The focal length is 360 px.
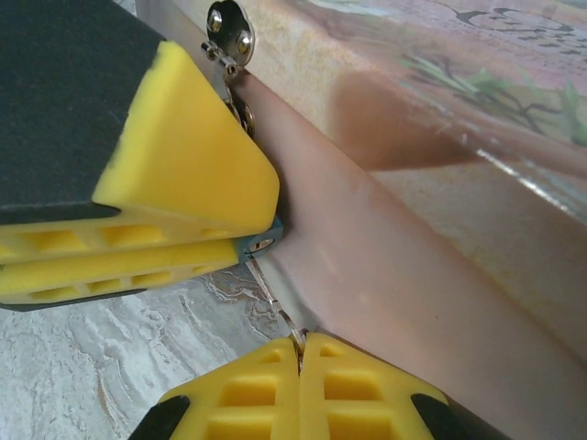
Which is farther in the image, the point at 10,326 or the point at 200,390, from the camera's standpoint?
the point at 10,326

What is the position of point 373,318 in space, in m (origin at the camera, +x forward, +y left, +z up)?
(0.082, -0.018, -0.023)

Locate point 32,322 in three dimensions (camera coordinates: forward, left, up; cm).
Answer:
(20.2, 15.0, -5.8)

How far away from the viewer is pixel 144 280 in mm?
91

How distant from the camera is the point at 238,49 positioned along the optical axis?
0.091 m

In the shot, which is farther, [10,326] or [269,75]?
[10,326]

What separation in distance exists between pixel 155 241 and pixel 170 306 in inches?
5.25

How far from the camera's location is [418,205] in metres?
0.061

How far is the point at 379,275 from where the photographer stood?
77 mm

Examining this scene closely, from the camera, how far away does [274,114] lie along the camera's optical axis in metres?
0.092

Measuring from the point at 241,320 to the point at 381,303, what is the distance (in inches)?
4.73

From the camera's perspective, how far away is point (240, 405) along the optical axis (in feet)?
0.242

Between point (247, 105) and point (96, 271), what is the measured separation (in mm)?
58

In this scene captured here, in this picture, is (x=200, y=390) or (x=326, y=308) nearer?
(x=200, y=390)

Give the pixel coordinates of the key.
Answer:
[266,285]

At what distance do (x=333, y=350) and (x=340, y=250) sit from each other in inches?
0.92

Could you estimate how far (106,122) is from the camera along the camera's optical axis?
6.1 cm

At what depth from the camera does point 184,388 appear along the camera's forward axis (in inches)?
2.67
